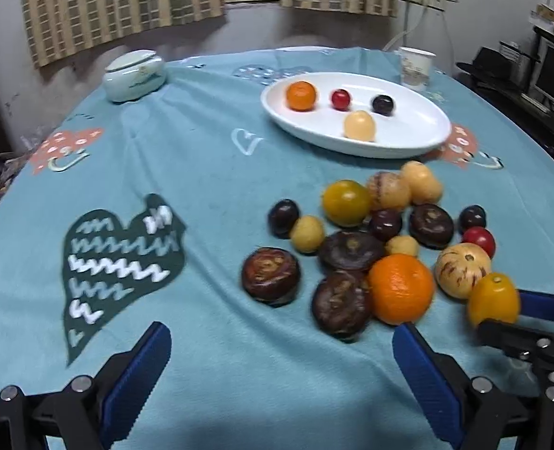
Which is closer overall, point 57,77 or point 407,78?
point 407,78

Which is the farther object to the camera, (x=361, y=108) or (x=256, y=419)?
(x=361, y=108)

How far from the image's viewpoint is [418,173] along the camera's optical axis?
0.238 metres

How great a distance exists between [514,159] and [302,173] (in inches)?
12.99

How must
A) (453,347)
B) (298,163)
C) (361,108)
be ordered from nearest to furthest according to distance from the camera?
(453,347)
(298,163)
(361,108)

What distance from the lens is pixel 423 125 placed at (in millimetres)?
362

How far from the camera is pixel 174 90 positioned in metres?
0.490

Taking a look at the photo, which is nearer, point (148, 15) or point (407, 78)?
point (407, 78)

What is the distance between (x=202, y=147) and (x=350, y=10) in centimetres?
91.0

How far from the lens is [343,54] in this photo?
0.625 meters

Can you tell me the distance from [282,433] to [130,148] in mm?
355

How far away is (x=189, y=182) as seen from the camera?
11.22 inches

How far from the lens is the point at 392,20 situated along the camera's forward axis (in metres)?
0.977

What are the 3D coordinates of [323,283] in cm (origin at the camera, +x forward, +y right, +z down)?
(17.4, 2.9, 3.6)

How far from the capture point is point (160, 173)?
298 mm

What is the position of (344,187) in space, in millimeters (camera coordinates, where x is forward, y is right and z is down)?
(228, 54, -30)

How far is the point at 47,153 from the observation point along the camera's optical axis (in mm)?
358

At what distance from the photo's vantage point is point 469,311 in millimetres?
149

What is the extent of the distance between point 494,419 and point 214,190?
0.271 meters

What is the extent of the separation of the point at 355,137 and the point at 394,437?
0.290 m

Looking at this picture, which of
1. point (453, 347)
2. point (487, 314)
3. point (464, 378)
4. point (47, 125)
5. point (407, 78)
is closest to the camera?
point (464, 378)

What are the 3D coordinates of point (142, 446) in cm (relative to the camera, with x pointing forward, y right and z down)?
(11.7, -7.8, 12.5)
